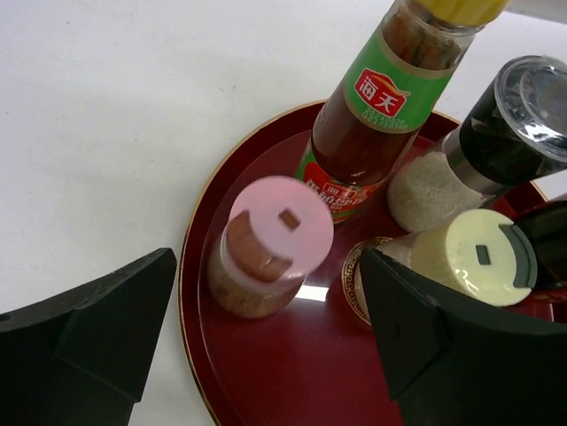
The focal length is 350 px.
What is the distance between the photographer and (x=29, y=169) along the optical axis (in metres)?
0.256

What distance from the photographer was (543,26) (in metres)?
0.393

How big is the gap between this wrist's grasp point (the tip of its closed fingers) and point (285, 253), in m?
0.009

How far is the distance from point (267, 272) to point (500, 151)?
132 mm

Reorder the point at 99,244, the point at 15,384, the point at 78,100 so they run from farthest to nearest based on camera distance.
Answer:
the point at 78,100
the point at 99,244
the point at 15,384

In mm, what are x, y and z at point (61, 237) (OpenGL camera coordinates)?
(-153, -14, -244)

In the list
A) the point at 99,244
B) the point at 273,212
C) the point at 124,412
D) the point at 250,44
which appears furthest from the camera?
the point at 250,44

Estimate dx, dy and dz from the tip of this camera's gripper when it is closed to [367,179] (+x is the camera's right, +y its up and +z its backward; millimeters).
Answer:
(53, 37, -36)

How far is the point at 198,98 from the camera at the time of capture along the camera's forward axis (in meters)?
0.297

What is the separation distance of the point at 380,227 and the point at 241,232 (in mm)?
161

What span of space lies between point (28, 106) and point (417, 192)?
0.308 m

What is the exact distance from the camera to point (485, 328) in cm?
6.1

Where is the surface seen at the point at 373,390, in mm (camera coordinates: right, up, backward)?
(66, -118, -234)

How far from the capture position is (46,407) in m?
0.072

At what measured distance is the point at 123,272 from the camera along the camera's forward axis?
0.113m

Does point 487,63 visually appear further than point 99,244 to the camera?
Yes

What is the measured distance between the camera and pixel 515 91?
16.4cm

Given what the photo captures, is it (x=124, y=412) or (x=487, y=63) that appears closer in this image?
(x=124, y=412)

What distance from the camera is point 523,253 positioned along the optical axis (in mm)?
164

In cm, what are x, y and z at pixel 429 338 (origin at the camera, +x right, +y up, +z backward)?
(3.7, -2.9, -8.2)

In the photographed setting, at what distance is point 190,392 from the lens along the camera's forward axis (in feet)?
0.729

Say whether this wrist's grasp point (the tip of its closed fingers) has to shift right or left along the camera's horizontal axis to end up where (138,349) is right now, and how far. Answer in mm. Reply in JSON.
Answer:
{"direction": "left", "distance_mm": 41}

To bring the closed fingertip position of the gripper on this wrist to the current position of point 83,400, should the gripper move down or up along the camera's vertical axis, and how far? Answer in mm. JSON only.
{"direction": "down", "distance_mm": 28}

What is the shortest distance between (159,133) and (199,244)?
104mm

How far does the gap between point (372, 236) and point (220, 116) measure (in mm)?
161

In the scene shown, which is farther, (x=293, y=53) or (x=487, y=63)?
(x=487, y=63)

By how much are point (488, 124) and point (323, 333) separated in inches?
6.44
